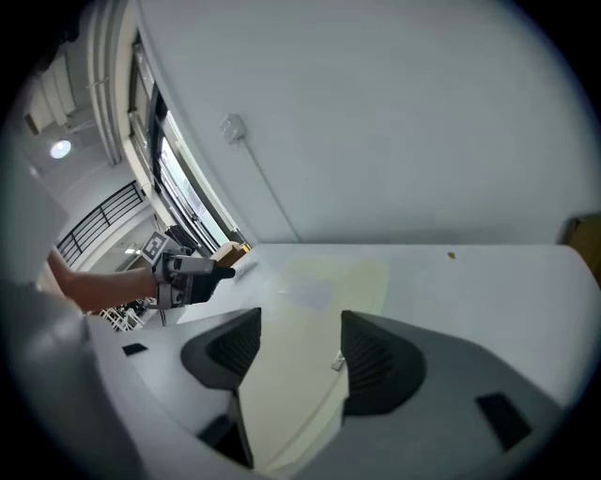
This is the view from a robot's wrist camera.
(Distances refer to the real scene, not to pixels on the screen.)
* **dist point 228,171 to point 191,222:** 2587 millimetres.
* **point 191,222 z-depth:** 2373 millimetres.
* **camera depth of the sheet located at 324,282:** 322 millimetres.
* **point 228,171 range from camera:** 564 millimetres.
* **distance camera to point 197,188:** 1346 millimetres.
